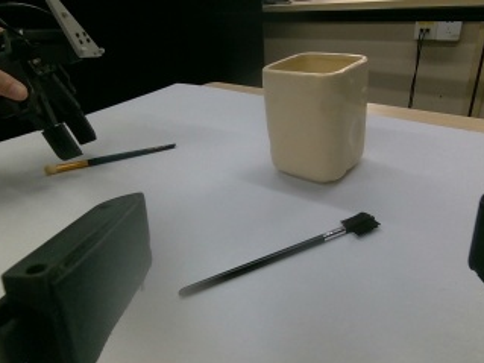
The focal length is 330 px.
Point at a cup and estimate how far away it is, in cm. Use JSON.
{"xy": [316, 82], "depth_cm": 27.4}
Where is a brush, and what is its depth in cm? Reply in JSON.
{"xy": [360, 224], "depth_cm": 27.2}
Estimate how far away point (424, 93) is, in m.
1.456
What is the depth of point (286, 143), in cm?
32.5
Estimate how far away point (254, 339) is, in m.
0.195
